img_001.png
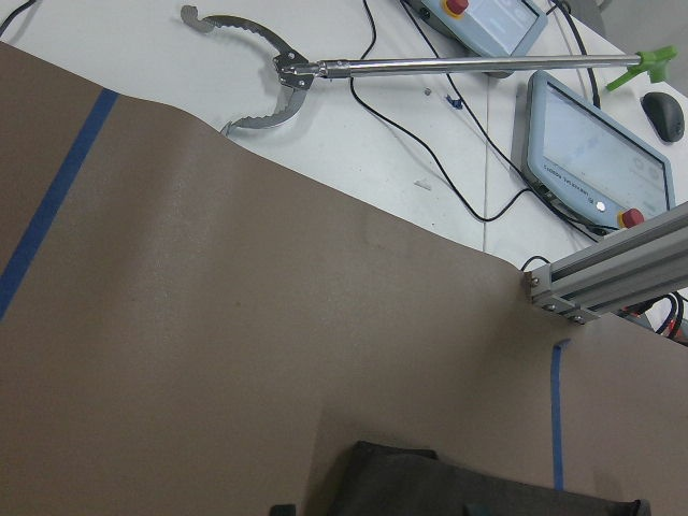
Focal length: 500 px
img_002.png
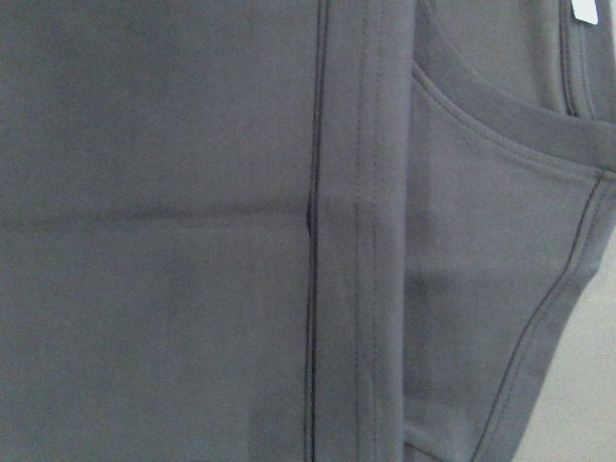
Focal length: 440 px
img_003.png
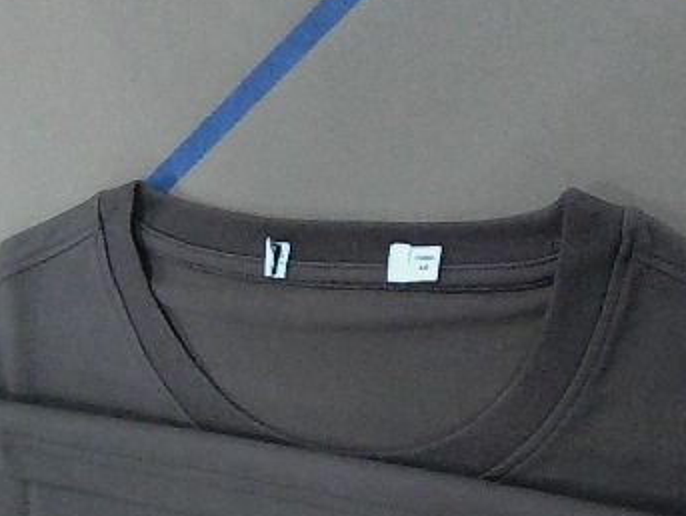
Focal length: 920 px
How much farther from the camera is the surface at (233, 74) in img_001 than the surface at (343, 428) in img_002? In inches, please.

14.2

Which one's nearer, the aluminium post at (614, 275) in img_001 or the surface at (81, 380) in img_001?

surface at (81, 380) in img_001

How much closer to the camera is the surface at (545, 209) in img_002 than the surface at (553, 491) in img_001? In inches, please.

8.2

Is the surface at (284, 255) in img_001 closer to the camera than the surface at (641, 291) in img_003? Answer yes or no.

no

